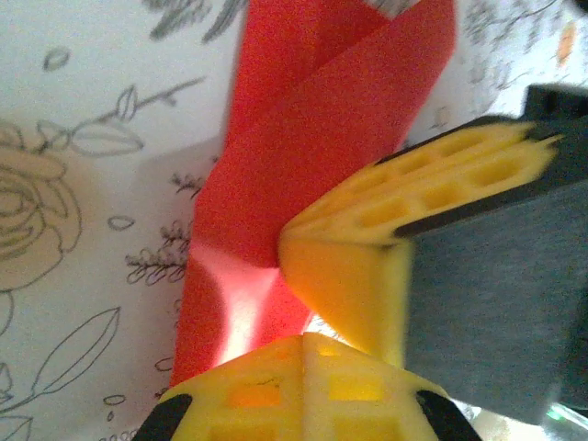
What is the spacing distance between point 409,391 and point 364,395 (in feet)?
0.040

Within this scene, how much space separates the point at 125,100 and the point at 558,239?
0.264 feet

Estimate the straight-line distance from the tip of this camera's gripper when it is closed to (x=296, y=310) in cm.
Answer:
1.5

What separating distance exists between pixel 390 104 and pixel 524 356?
7.4cm

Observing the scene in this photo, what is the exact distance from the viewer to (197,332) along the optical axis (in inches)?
3.44

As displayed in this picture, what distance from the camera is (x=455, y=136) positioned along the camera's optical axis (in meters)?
0.095

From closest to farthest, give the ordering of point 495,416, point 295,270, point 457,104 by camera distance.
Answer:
1. point 295,270
2. point 457,104
3. point 495,416

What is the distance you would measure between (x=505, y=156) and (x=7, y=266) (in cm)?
9.6

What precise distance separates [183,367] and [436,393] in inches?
2.30

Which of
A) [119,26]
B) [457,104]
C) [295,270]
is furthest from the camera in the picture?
[457,104]

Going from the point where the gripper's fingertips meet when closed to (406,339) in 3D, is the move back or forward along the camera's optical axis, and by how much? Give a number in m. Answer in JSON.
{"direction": "back", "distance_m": 0.022}

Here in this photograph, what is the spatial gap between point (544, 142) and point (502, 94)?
103mm

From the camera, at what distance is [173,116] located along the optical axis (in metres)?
0.072

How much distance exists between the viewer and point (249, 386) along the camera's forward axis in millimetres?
72

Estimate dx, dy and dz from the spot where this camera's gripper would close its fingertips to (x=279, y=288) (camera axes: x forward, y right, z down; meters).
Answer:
(0.006, -0.007, -0.016)

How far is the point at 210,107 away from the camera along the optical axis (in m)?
0.077

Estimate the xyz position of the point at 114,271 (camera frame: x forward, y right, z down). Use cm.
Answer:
(7.2, -3.7, 1.0)

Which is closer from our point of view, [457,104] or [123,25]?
[123,25]

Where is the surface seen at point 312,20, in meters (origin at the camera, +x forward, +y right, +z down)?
(0.087, 0.004, -0.049)

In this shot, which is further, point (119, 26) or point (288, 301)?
point (288, 301)

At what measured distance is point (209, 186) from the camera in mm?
81

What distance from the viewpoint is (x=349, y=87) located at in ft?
0.316

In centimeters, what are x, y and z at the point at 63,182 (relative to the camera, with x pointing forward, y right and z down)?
(6.3, -4.2, -0.7)

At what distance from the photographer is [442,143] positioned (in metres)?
0.095

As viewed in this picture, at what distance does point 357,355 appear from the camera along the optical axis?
3.03 inches

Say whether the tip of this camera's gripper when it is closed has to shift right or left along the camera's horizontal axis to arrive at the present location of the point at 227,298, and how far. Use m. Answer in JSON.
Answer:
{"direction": "left", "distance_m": 0.019}

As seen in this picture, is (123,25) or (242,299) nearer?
(123,25)
